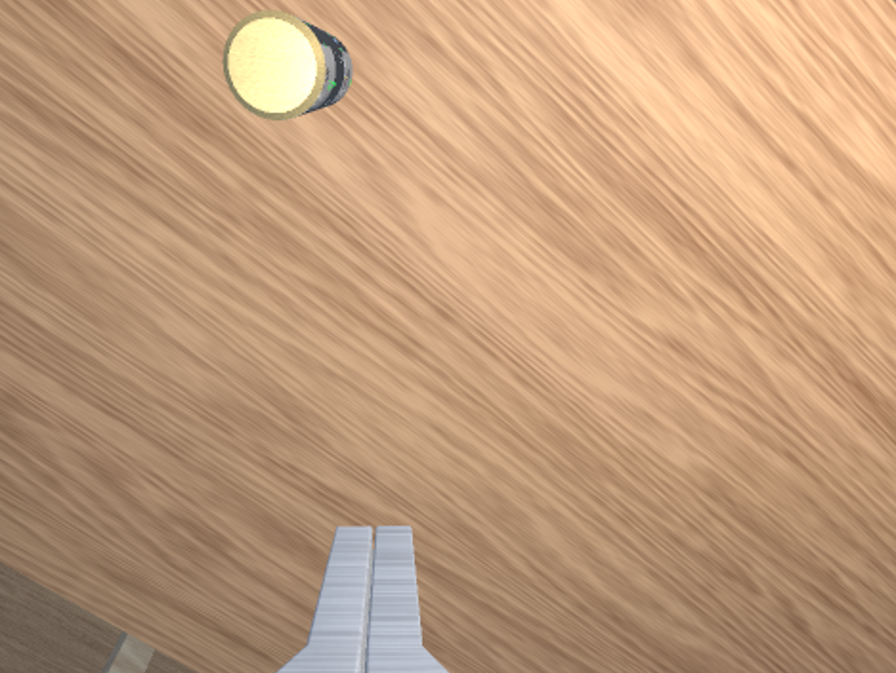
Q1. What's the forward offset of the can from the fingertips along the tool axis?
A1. Ignoring sideways offset, the can is ahead of the fingertips along the gripper's pointing direction by 19.3 cm.

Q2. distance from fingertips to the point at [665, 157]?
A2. Measured from the fingertips, the point at [665, 157] is 38.8 cm away.

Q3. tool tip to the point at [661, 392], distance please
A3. Distance from the fingertips to the point at [661, 392]: 43.1 cm.

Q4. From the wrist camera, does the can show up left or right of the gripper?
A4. To bring the tool in line with the can, nudge it left.

